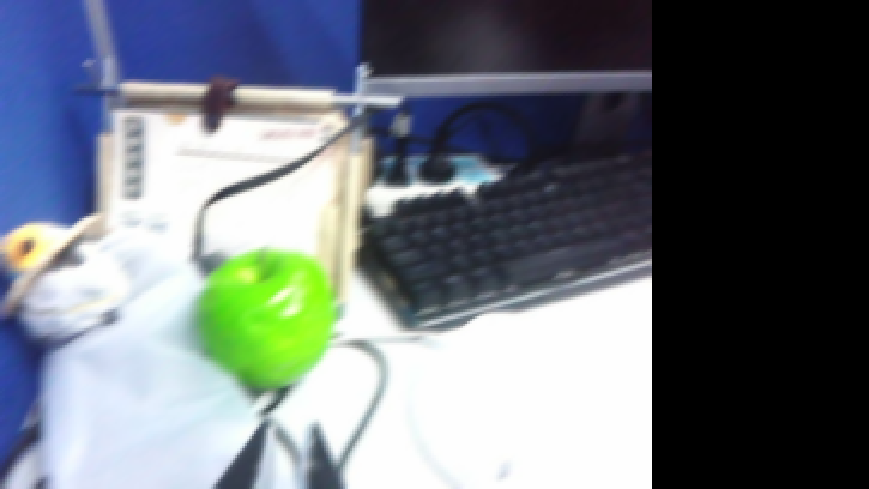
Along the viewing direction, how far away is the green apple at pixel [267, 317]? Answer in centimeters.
24.0
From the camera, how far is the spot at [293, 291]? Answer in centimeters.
24.9
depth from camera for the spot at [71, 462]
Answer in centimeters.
19.3
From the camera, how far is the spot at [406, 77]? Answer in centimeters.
37.2
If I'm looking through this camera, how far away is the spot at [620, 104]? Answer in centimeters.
50.3
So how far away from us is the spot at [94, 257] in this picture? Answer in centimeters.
25.9
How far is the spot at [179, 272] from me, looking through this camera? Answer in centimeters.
30.1
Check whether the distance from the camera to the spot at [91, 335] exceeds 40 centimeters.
No.
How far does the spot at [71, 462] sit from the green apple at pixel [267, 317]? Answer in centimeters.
10.3
